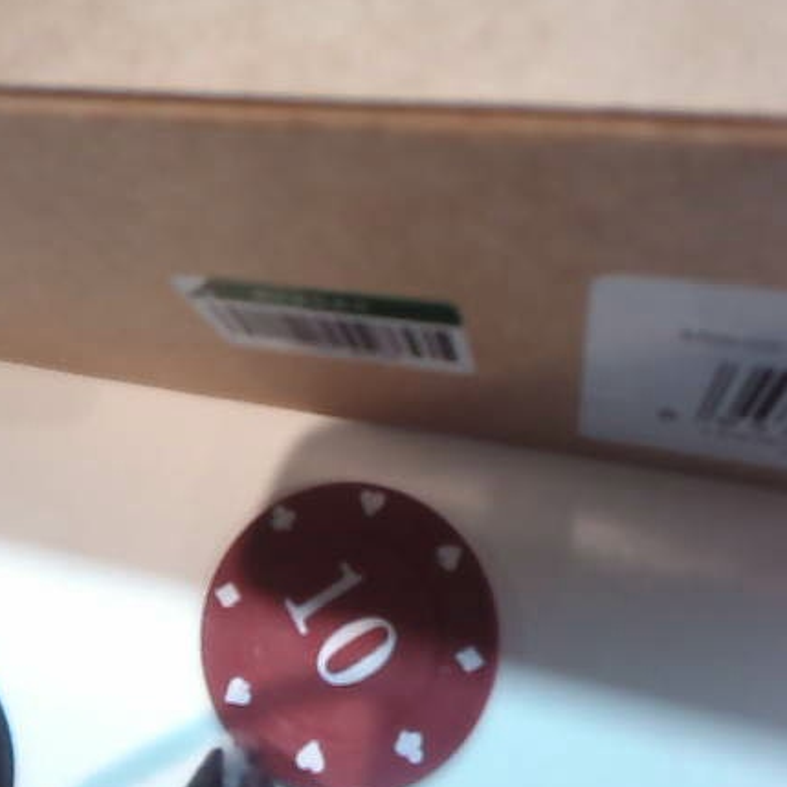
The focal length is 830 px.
**Is the red chip seen at (351, 641) found on the right side of the jaws from the camera's view?**
yes

**What horizontal-and-vertical displacement aligns the gripper with the box seen at (83, 248)?**
left: 0.012 metres, up: 0.056 metres

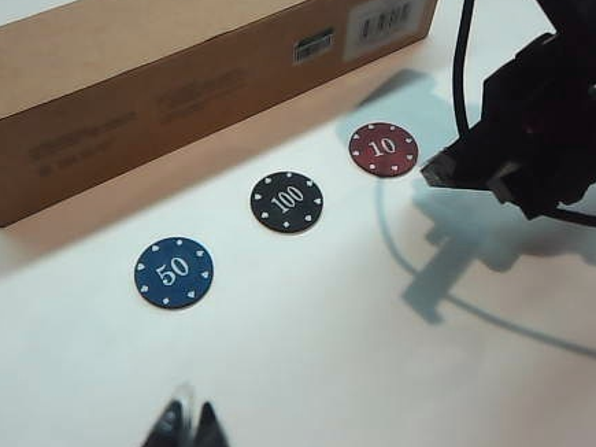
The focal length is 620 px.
**Is the rectangular box seen at (170, 52) found on the right side of the jaws from the camera's view?**
no

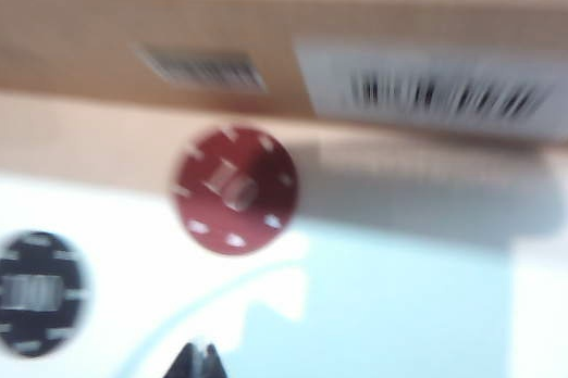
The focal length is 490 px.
**Is the black chip seen at (34, 293) found on the right side of the jaws from the camera's view?**
no

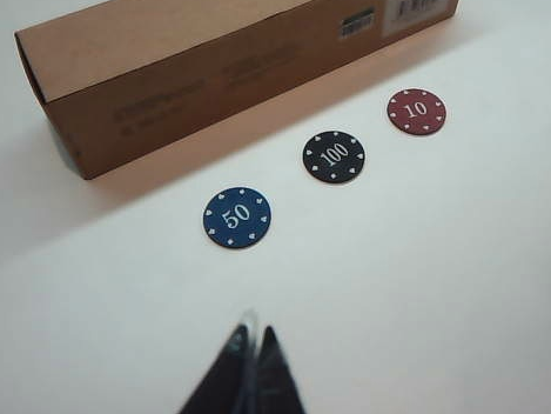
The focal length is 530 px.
**Is the red chip found on the right side of the jaws from the camera's view?**
yes

